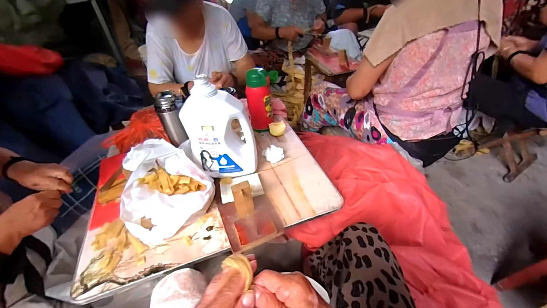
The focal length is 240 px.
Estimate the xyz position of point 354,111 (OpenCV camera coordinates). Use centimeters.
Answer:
(33.8, -17.5, 99.8)

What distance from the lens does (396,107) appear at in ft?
2.79

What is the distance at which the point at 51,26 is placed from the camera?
1.70 m

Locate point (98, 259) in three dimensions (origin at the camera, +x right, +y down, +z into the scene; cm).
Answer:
(-37.8, 22.8, 51.8)

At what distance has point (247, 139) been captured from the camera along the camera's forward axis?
0.61m

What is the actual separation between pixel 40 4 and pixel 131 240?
6.787 feet

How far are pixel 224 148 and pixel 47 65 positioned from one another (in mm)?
1596

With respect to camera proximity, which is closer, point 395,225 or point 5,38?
point 395,225

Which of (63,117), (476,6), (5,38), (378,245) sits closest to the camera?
(378,245)

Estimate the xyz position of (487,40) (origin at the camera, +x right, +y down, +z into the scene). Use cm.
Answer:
(66.9, -35.6, 75.2)

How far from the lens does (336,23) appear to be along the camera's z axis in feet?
5.87

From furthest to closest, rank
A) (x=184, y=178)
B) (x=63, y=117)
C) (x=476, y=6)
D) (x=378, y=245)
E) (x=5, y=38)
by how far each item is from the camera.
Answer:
(x=5, y=38)
(x=63, y=117)
(x=476, y=6)
(x=184, y=178)
(x=378, y=245)

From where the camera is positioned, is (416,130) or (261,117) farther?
(416,130)

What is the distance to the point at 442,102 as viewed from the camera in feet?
2.72

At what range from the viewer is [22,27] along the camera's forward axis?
5.185ft

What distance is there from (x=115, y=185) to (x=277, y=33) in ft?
4.33

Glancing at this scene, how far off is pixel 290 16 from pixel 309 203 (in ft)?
5.01

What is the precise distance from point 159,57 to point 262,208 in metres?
0.84

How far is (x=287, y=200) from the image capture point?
59.5 centimetres

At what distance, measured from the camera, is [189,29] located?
1.00 metres

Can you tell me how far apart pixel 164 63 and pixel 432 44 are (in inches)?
39.19

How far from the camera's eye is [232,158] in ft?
1.99
